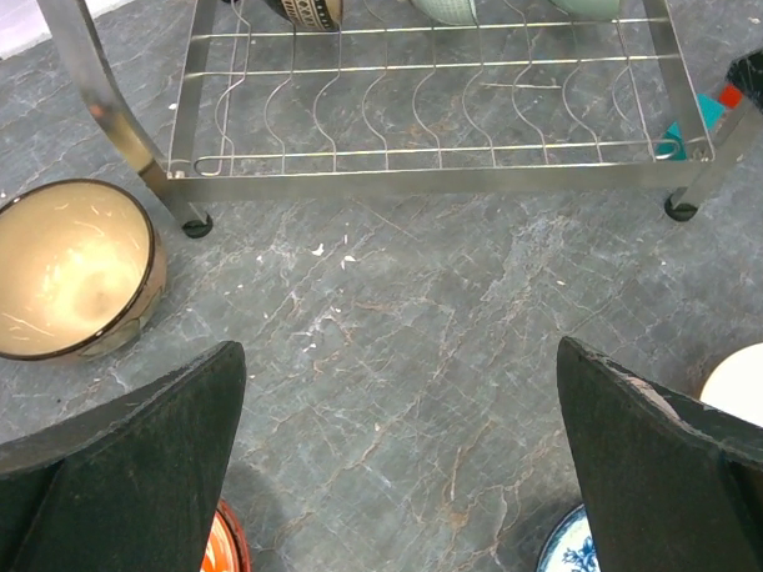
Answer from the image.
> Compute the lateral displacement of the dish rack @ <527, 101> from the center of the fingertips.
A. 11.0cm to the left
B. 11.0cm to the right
B
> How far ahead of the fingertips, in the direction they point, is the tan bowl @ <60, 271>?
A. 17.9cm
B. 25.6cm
A
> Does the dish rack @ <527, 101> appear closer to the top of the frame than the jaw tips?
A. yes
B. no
A
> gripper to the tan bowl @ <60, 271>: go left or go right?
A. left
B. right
A
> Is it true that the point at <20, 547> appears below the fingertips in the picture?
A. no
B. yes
B
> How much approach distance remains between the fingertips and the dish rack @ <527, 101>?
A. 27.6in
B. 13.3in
B
